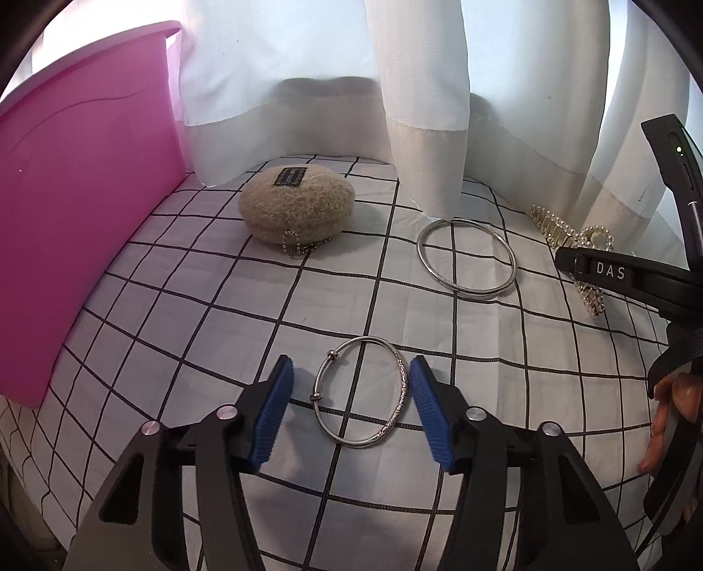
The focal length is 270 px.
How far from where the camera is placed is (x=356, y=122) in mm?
232

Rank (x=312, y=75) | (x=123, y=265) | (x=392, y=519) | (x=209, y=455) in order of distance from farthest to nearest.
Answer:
(x=312, y=75) → (x=123, y=265) → (x=392, y=519) → (x=209, y=455)

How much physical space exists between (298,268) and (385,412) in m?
0.099

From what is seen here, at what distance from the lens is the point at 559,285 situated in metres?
0.161

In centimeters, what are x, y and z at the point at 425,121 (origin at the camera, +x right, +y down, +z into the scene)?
(4.6, -10.8, 13.9)

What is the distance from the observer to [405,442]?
0.106 metres

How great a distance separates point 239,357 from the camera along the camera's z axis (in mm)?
130

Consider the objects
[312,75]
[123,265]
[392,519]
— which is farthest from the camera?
[312,75]

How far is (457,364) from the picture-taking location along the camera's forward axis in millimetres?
128

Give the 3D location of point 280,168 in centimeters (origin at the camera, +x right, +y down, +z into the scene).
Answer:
(-4.7, -8.4, 16.2)

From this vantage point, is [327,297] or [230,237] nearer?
[327,297]

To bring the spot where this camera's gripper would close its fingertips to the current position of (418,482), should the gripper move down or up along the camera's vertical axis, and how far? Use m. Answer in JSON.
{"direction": "down", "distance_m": 0.048}

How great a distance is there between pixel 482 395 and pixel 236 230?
196 mm

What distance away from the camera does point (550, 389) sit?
0.116m

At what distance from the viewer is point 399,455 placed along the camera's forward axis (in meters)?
0.102

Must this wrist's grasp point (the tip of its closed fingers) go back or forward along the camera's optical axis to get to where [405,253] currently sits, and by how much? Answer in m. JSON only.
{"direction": "forward", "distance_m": 0.043}

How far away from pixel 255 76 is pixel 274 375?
0.261 m

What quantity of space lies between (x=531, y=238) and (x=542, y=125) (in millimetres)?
99

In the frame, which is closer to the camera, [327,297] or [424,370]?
[424,370]

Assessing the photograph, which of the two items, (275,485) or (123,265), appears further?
(123,265)

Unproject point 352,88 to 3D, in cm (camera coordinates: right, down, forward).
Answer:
(0.0, -19.8, 20.4)

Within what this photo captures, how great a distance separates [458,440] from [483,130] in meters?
0.258

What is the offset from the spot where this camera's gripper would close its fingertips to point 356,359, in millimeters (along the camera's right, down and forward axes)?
(2, -2, 1)

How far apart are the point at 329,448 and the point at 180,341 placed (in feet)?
0.338

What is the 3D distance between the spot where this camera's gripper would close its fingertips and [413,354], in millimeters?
32

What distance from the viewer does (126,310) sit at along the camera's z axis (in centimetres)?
14.5

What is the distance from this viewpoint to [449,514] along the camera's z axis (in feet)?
0.272
